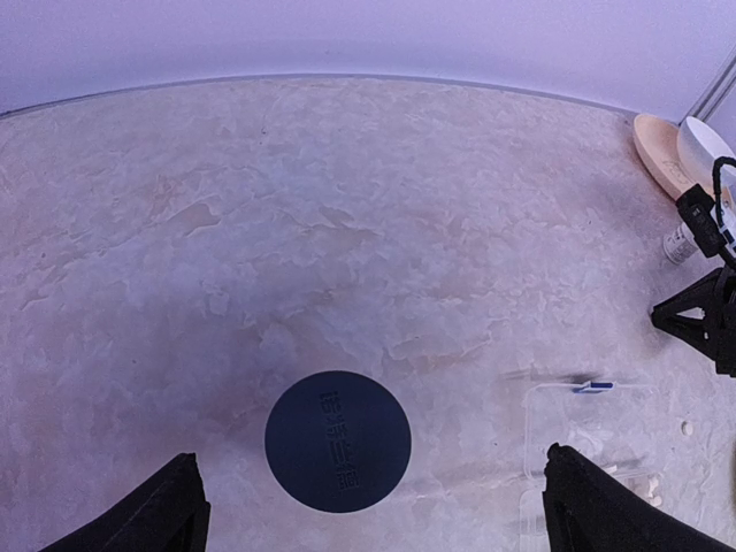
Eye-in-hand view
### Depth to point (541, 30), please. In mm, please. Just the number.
422

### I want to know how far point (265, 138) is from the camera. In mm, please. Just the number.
349

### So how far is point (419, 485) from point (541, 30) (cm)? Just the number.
51.9

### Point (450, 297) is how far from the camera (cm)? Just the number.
29.5

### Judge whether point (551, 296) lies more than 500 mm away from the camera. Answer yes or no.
no

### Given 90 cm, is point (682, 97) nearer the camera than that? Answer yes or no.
yes

